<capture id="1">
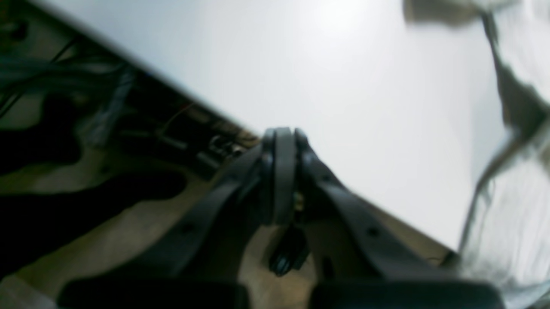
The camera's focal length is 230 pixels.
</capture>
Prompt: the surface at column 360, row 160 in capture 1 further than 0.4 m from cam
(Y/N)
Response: N.

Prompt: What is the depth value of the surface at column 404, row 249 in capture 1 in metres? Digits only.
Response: 0.059

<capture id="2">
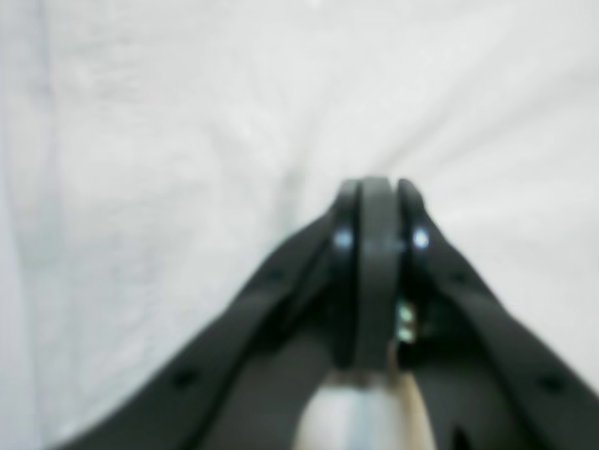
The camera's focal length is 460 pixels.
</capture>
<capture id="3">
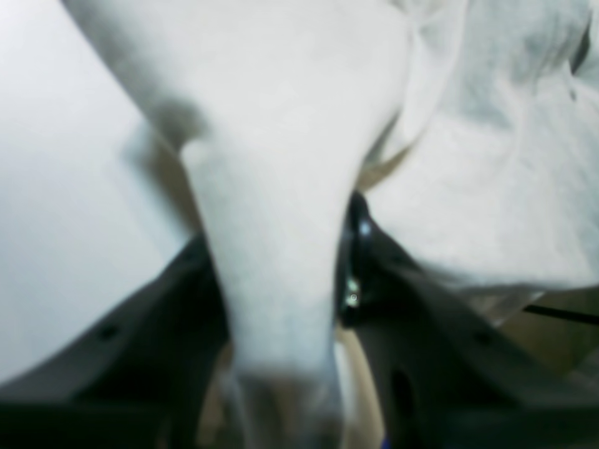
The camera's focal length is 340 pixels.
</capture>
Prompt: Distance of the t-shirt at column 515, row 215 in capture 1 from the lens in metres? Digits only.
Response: 0.184

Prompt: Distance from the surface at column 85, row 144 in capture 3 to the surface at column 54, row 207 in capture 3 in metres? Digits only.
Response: 0.020

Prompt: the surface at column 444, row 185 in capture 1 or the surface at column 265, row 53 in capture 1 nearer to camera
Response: surface at column 265, row 53 in capture 1

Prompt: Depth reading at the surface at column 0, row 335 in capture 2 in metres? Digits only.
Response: 0.124

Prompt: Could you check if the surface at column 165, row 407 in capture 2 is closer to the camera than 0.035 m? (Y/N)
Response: N.

